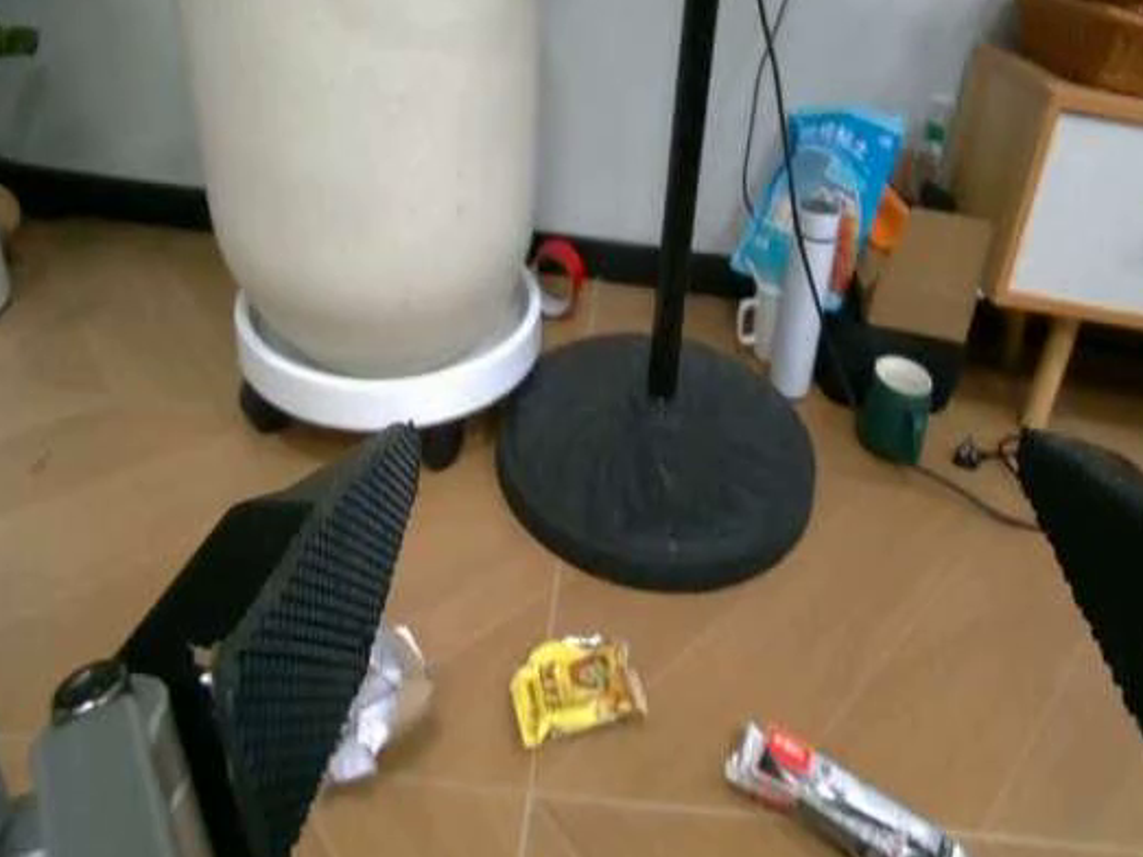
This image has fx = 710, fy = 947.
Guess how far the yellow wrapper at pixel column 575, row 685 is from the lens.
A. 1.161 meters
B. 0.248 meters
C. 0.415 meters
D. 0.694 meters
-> D.
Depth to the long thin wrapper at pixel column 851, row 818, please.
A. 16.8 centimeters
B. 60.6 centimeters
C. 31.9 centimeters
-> B.
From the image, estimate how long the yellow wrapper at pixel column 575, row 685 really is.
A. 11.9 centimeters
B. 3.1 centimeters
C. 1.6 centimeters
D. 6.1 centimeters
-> A.
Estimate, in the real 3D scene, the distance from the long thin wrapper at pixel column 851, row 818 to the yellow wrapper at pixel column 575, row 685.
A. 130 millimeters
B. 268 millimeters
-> B.
